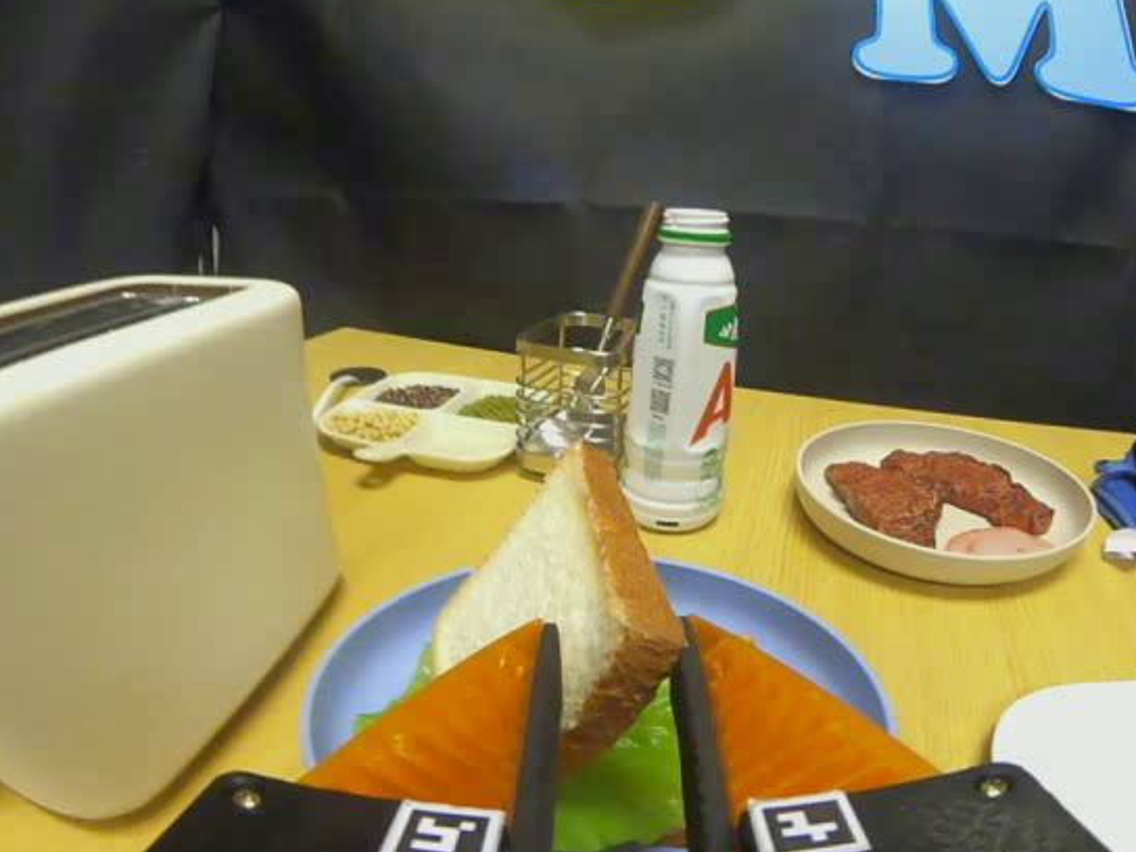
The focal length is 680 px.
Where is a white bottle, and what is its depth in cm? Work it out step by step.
Location: (683, 374)
Edges: (633, 364), (734, 376)
Size in the image = √((734 - 633)² + (376 - 364)²) = 102 px
Real size ≈ 5.7 cm
Distance = focal length · real size / size in the image = 680 · 5.7 / 102 = 38.0 cm
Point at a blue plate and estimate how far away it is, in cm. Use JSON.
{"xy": [792, 646], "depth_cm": 26.1}
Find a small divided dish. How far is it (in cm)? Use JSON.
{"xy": [416, 416], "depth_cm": 50.1}
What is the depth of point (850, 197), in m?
0.66
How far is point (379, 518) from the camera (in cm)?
39.5
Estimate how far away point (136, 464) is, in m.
0.16
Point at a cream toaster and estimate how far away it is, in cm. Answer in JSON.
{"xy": [53, 531], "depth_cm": 12.5}
